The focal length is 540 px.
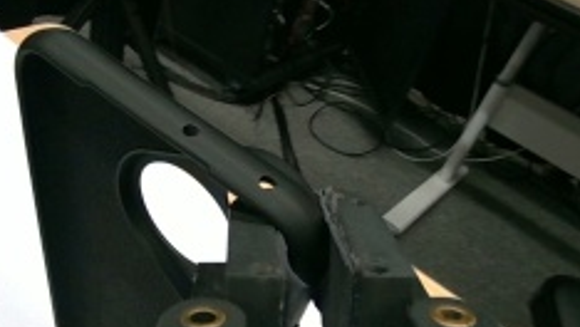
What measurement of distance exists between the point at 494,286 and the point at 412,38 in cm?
74.9

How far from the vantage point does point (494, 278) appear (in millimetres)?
1508

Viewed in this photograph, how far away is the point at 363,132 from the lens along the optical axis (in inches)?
74.30

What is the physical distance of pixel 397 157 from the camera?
1.83 m

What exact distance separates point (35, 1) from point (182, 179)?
4.284 ft

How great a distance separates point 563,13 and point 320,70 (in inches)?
48.96

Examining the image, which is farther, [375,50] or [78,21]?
[375,50]

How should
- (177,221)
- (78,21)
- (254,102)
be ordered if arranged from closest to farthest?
1. (177,221)
2. (78,21)
3. (254,102)

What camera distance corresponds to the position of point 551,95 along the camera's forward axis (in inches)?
67.56

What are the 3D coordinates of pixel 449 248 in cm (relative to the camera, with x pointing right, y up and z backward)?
(45.1, -24.5, -154.8)

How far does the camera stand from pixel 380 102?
181.2 centimetres

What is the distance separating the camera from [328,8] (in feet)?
6.49

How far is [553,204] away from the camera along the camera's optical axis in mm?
1890

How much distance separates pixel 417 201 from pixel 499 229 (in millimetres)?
289

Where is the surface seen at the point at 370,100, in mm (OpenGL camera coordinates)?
(298, 233, -2071)

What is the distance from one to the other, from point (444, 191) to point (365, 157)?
269mm

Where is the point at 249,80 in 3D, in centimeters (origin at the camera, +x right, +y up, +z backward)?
(-13.5, 26.6, -176.1)

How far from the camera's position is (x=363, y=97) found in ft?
6.81

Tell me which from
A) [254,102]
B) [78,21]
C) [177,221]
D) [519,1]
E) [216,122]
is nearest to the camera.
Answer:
[177,221]

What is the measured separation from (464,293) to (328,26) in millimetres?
1106

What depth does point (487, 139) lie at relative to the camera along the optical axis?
190.0cm

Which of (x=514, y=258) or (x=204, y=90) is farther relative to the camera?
(x=204, y=90)

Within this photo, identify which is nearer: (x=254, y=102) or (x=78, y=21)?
(x=78, y=21)
